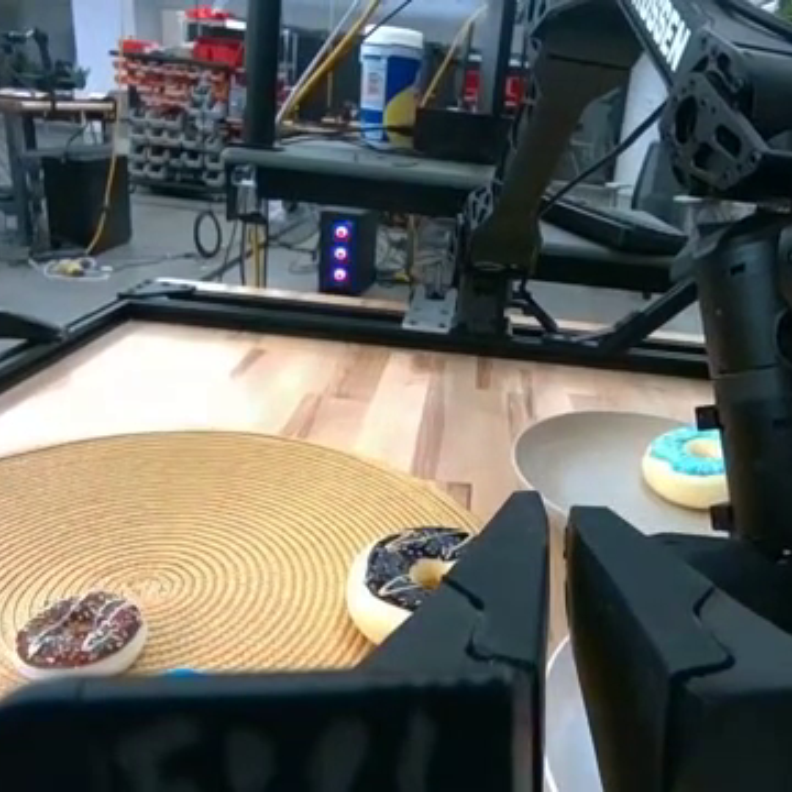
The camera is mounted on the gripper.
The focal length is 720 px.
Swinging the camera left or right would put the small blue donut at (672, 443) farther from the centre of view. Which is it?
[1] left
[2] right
[1]
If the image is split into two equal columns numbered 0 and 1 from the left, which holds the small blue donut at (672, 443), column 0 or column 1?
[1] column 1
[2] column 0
[1]
